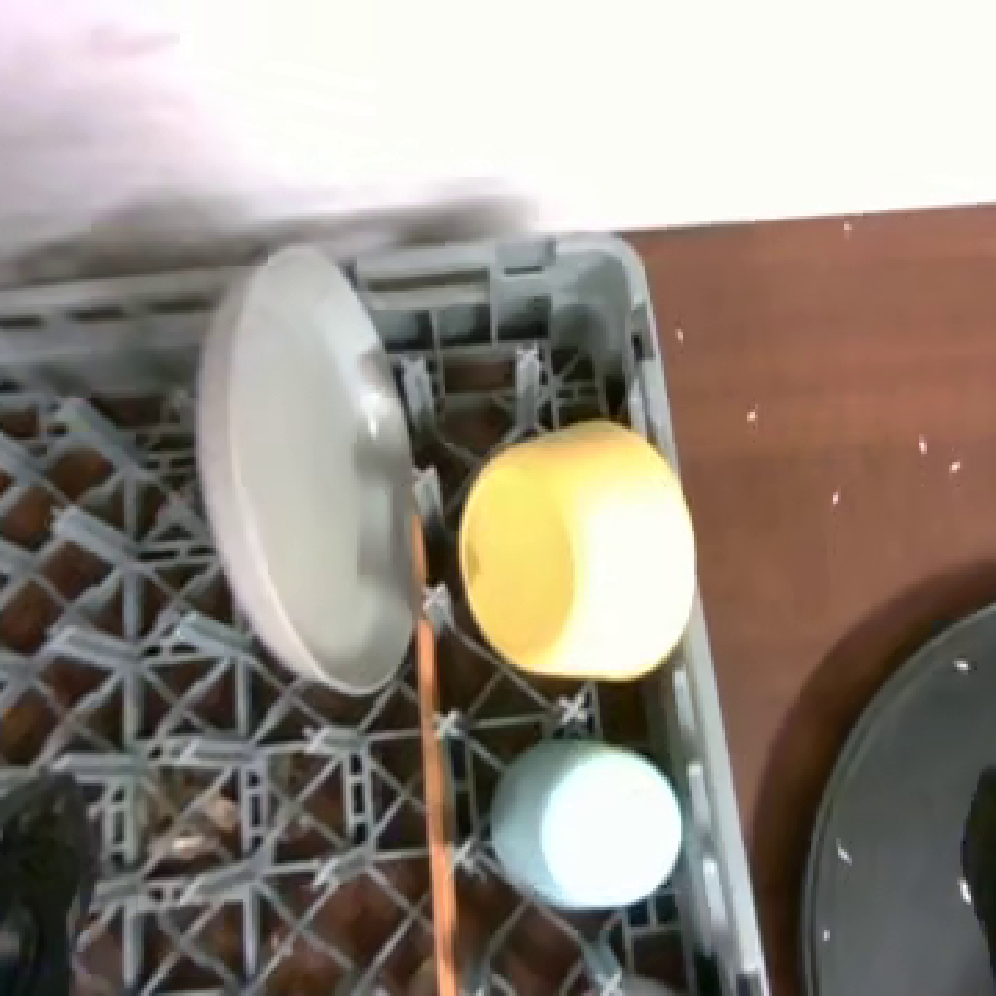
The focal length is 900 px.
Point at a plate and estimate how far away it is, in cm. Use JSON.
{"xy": [308, 474], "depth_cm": 39.9}
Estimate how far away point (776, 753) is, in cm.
45.8
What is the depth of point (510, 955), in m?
0.422
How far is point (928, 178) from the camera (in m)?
0.532
